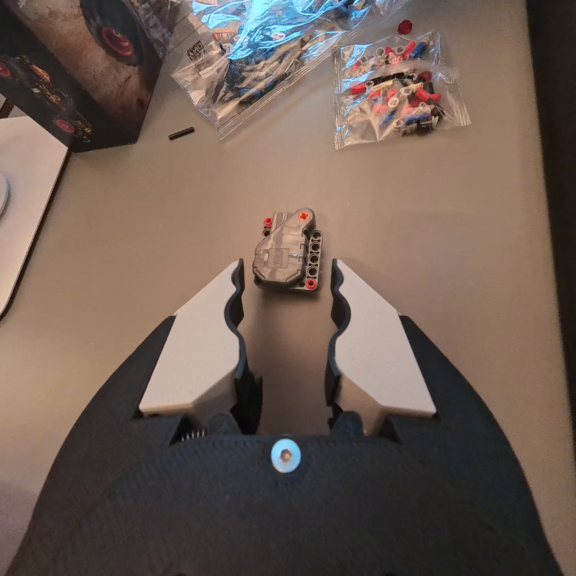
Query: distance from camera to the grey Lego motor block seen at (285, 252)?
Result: 5.7 in
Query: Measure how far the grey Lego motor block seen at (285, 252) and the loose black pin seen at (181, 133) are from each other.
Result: 6.5 in
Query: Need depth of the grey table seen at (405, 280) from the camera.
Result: 5.9 in
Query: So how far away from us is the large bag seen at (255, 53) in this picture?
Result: 8.4 in
